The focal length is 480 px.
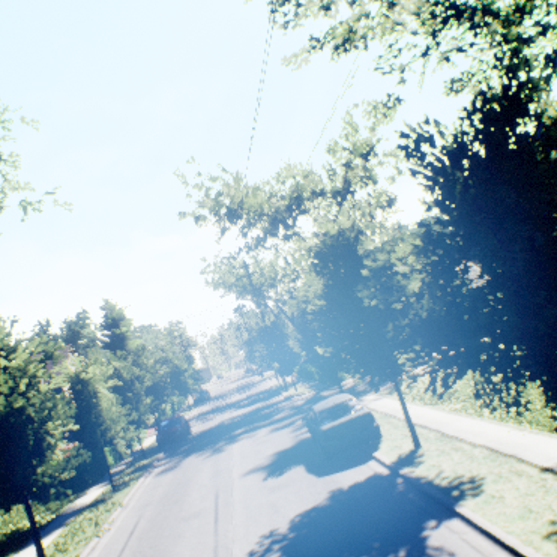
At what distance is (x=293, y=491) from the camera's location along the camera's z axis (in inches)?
516

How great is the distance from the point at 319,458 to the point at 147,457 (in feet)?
51.6

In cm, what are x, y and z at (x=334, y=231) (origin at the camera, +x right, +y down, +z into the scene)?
(160, -132, 1460)

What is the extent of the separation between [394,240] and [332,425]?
5.91 m

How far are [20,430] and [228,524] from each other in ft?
20.1

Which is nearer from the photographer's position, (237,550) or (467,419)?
(237,550)

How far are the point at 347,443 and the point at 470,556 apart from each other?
740 cm

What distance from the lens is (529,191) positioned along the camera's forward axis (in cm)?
689

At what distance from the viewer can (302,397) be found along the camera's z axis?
112 feet

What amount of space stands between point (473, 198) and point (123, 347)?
48.5 meters

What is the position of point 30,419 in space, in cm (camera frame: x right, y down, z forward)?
(-672, 384, 1225)

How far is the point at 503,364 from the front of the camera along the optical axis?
22.4 ft

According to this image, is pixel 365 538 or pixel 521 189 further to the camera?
pixel 365 538

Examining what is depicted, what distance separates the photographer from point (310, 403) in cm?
2974

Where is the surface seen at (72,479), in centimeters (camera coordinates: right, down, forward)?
(-1101, 1079, 2410)

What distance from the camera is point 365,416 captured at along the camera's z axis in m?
15.0

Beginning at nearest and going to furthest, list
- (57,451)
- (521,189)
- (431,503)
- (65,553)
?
(521,189)
(431,503)
(57,451)
(65,553)

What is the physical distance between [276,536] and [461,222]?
25.2 ft

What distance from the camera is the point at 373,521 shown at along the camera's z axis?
965 cm

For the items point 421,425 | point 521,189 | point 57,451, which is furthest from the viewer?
point 421,425

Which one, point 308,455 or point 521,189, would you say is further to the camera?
point 308,455

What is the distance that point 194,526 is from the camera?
41.4ft

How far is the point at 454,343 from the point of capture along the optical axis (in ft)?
22.2
